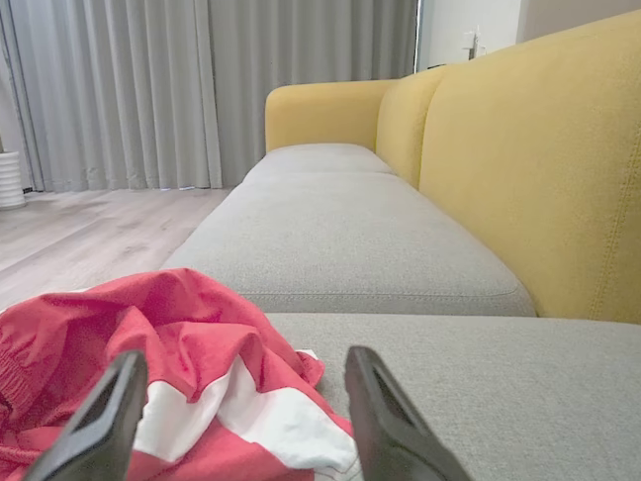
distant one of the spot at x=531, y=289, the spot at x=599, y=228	The spot at x=531, y=289
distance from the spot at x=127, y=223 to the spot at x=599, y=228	2.46 m
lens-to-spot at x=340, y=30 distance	3.65 m
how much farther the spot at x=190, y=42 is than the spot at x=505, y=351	3.19 m
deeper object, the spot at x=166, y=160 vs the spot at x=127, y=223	The spot at x=166, y=160
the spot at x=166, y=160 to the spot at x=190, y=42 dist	0.84 m
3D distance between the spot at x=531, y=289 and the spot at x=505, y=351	0.37 m
